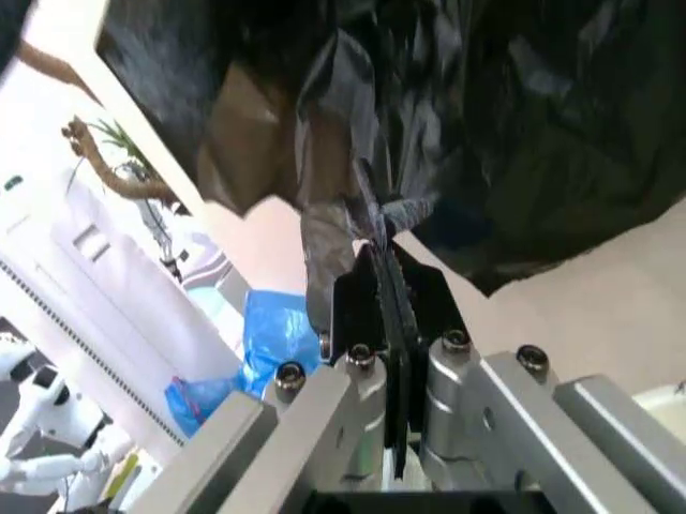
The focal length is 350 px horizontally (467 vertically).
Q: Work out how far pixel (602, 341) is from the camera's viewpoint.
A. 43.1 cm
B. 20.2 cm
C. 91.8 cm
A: A
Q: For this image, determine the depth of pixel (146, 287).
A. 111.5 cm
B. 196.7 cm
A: A
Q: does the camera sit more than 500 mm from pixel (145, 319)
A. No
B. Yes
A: B
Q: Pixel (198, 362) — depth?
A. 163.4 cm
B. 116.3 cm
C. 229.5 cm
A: B
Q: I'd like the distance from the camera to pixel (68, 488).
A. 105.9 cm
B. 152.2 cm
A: B
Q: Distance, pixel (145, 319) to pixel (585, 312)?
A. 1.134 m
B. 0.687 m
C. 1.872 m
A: A
